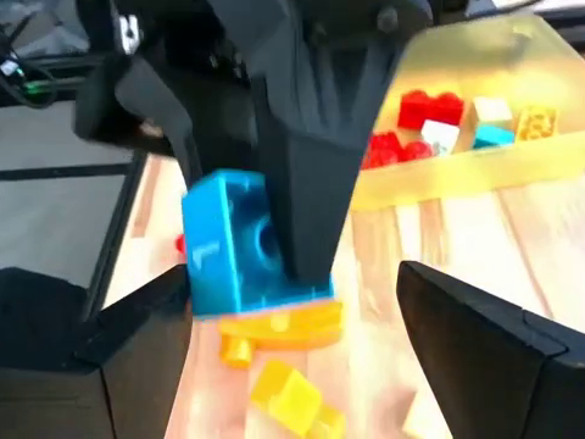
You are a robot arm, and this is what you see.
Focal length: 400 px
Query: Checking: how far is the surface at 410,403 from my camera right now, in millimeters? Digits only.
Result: 290
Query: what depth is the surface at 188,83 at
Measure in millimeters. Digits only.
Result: 122
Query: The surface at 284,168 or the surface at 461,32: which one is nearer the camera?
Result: surface at 284,168
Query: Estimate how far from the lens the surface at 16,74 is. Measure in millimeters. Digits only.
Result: 533
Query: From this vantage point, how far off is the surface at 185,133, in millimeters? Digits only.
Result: 120
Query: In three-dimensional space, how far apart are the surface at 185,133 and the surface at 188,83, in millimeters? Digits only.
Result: 16
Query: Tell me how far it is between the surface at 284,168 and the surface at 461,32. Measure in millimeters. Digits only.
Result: 477
